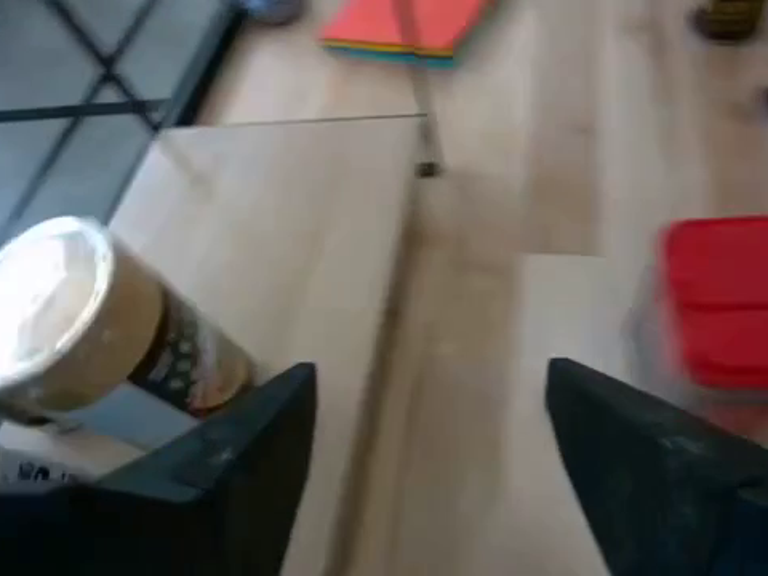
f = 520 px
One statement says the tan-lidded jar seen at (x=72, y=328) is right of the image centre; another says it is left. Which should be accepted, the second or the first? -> The second.
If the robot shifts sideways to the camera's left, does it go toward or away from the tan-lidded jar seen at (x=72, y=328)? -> Toward.
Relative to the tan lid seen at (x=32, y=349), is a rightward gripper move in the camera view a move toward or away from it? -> Away from.
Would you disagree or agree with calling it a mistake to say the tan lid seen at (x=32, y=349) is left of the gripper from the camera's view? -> Disagree.
